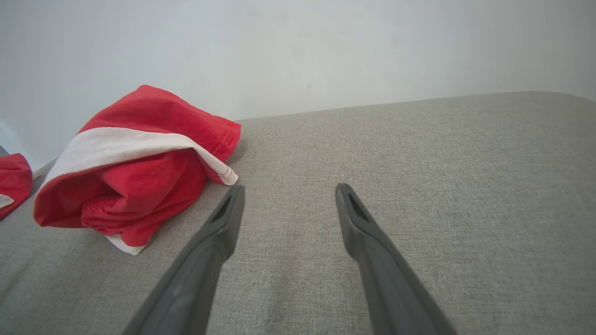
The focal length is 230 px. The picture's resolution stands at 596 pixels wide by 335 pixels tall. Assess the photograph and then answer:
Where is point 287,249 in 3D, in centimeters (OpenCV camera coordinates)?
(-0.9, 4.9, 18.0)

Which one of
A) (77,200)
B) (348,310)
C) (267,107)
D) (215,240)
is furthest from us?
(267,107)

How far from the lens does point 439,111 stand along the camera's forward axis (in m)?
0.31

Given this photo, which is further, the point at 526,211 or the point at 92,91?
the point at 92,91

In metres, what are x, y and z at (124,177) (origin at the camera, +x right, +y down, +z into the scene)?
(-0.138, -0.007, 0.178)

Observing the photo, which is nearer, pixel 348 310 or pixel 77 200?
pixel 348 310

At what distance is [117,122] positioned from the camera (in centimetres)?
19.8

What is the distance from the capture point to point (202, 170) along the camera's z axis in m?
0.24

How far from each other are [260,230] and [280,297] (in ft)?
0.20

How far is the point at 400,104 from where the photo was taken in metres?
0.35

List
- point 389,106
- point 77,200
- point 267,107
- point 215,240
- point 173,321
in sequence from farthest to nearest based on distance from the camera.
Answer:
point 267,107 > point 389,106 > point 77,200 > point 215,240 > point 173,321

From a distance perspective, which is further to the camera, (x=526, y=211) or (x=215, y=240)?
(x=526, y=211)

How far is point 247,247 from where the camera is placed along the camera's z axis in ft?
0.61

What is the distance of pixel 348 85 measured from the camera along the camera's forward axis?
51.7cm

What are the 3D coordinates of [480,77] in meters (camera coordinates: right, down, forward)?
(0.372, -0.224, 0.457)

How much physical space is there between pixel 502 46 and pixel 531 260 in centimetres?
48.1

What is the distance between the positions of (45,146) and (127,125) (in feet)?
3.16

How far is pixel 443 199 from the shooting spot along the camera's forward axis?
0.19 m

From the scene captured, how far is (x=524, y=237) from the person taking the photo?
15.4 cm

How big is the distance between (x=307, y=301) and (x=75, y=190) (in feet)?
0.67

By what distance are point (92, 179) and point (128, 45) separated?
1.801 ft

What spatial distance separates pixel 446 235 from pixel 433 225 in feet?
0.04

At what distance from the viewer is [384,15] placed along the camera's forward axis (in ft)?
1.40
